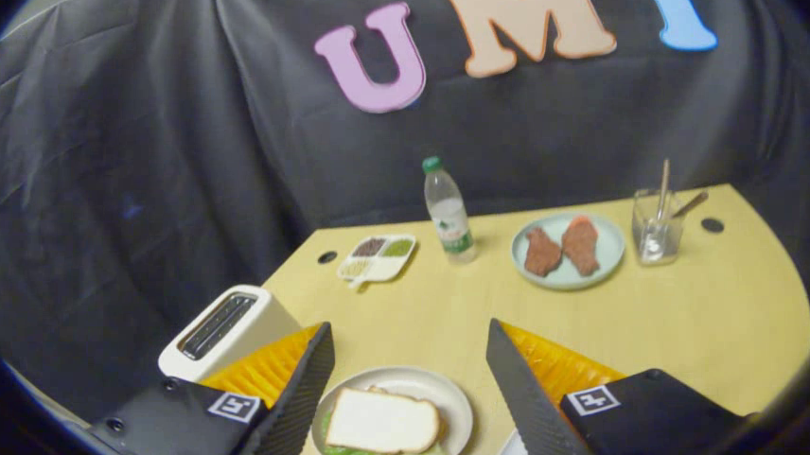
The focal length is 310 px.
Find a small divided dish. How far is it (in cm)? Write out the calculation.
Location: (377, 256)
Edge pixels: (337, 269), (415, 250)
Size in the image = √((415 - 337)² + (269 - 250)²) = 80 px
True size ≈ 17.9 cm
Depth = focal length × true size / size in the image = 310 × 17.9 / 80 = 69.4 cm
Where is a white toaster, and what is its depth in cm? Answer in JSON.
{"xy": [228, 331], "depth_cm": 32.3}
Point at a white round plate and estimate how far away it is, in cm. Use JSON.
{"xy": [453, 416], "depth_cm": 27.7}
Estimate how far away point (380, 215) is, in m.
0.923
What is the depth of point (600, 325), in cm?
34.5
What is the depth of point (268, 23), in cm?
67.8
